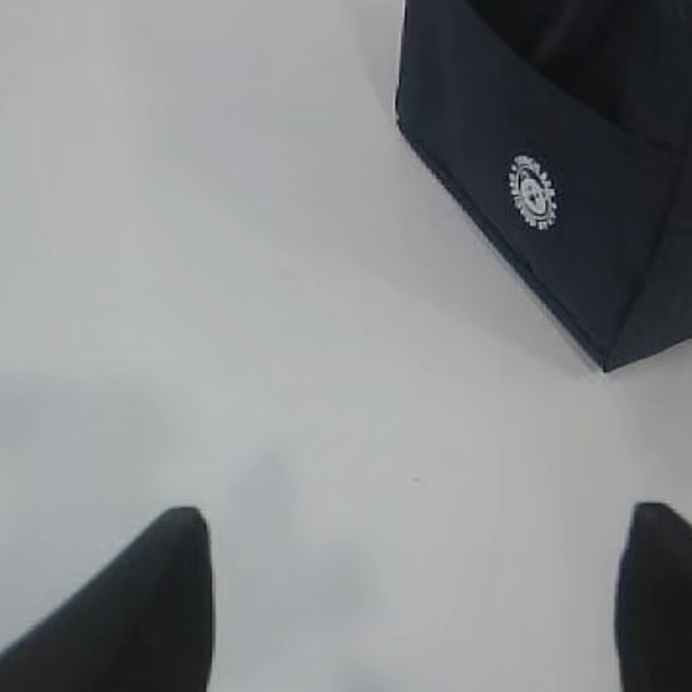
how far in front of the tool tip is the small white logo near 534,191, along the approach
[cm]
32.4 cm
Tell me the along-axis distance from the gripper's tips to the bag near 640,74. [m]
0.266 m
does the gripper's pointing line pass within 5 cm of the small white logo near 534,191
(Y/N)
N
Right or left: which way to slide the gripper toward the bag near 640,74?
right
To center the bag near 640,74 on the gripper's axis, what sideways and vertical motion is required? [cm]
right: 8.8 cm, then up: 3.2 cm
